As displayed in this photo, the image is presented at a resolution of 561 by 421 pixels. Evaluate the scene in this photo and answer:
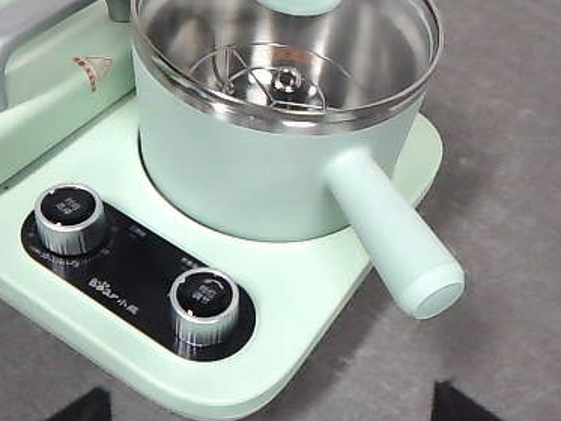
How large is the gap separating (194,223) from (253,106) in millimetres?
94

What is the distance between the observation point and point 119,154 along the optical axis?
15.64 inches

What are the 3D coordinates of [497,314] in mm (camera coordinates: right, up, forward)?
(135, -65, 422)

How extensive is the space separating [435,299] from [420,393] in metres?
0.116

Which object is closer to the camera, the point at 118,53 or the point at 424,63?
the point at 424,63

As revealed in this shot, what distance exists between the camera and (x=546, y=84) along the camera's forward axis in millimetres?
587

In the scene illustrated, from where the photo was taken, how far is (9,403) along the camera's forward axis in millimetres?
346

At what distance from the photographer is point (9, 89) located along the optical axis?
0.362m

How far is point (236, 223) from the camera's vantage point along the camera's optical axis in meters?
0.359

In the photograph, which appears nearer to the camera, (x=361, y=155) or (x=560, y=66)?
(x=361, y=155)

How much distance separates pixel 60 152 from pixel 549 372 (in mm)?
313

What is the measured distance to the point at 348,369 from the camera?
38.4cm

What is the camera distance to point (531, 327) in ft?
1.373

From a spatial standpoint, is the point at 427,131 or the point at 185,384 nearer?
the point at 185,384

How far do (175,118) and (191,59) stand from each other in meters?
0.079

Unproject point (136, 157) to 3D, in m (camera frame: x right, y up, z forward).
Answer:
(-0.084, 0.031, 0.397)

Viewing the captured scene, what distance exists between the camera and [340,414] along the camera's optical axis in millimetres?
365
